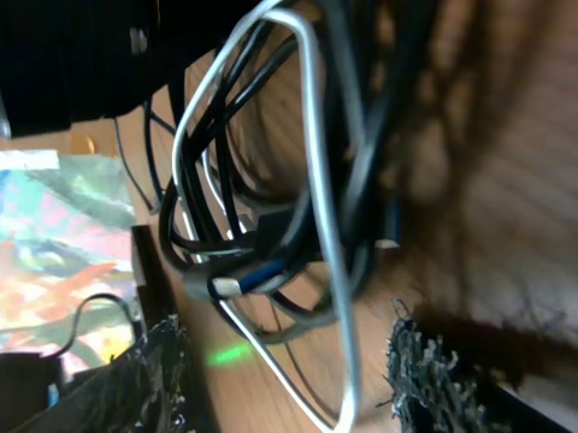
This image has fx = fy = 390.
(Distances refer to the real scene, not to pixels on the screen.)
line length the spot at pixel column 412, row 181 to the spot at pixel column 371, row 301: 1.4 inches
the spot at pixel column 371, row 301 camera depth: 4.1 inches
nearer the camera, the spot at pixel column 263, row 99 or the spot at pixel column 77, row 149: the spot at pixel column 263, row 99
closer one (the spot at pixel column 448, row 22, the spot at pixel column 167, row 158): the spot at pixel column 448, row 22
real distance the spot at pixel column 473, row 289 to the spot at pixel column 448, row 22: 2.1 inches
